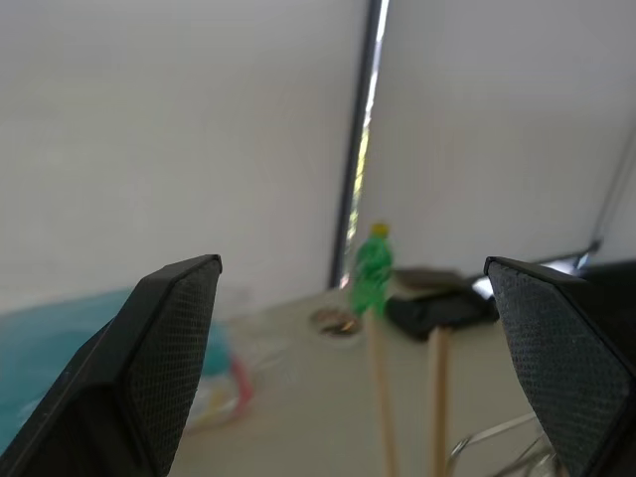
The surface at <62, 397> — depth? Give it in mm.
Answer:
57 millimeters
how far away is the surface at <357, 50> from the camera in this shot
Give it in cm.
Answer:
78.8 centimeters
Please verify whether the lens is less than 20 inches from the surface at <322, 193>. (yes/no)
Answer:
No
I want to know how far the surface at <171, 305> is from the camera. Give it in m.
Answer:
0.073 meters
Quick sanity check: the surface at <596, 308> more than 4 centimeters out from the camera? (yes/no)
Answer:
Yes
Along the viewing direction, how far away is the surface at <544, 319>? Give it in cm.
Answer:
7.8 centimeters
